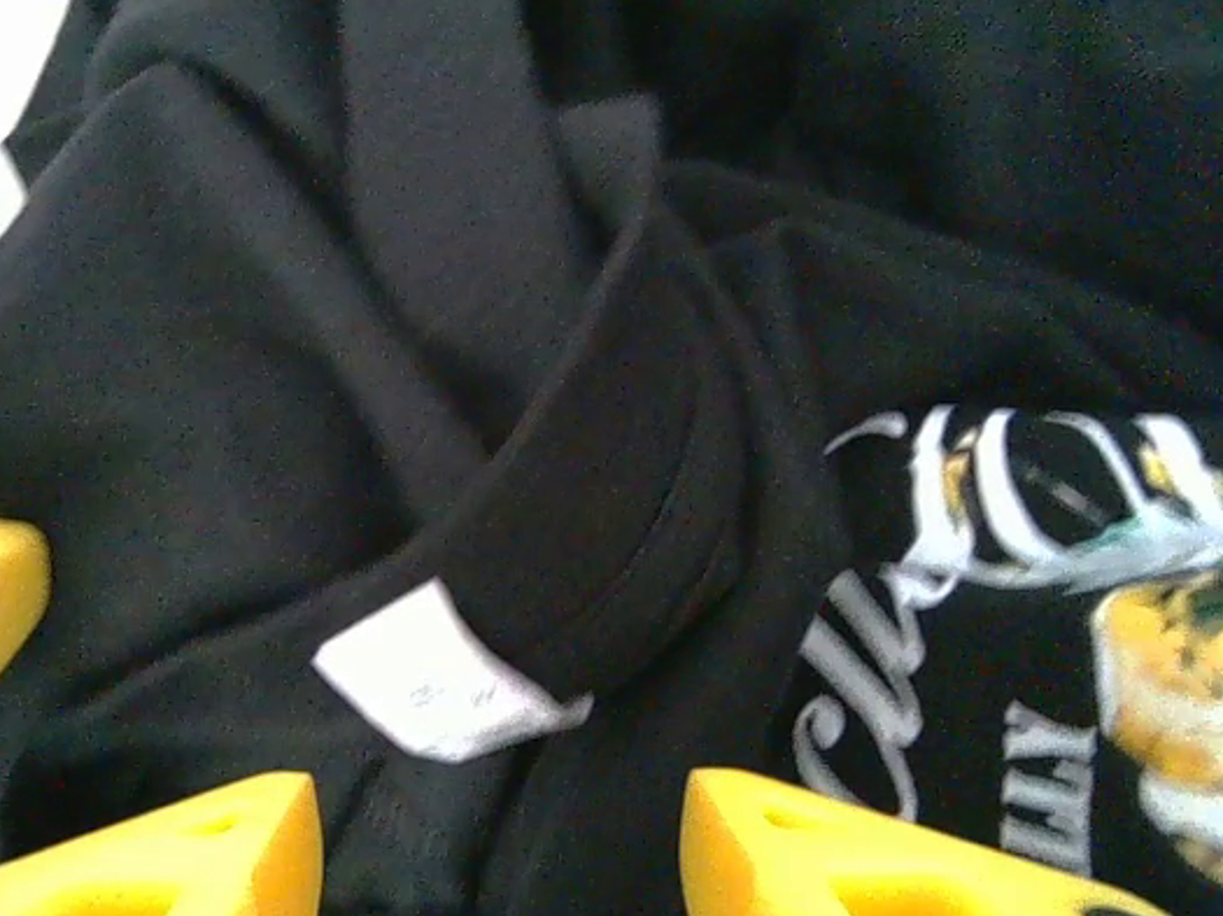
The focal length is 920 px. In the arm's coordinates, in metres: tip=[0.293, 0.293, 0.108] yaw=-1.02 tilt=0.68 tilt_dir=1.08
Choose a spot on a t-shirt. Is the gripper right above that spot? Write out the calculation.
T-shirt: at (590, 201)
Going straight down, the gripper lands at: (599, 753)
Gap right in the image ≈ 0.007 m
Gap up in the image ≈ 0.071 m
Image right, in the arm's axes = (cos(yaw), sin(yaw)) = (cos(-1.02), sin(-1.02)) = (0.523, -0.852)
Image up, in the arm's axes = (-sin(yaw), cos(yaw)) = (0.852, 0.523)
Move = gap right × image right + gap up × image up = 0.007 × (0.523, -0.852) + 0.071 × (0.852, 0.523) = (0.064, 0.031) m
New position = tip + move = (0.293, 0.293) + (0.064, 0.031) = (0.357, 0.324) m
Length of the move = √(0.064² + 0.031²) = 0.071 m
Lined up (within 0.02 m)? 0.071 ≥ 0.02, so no
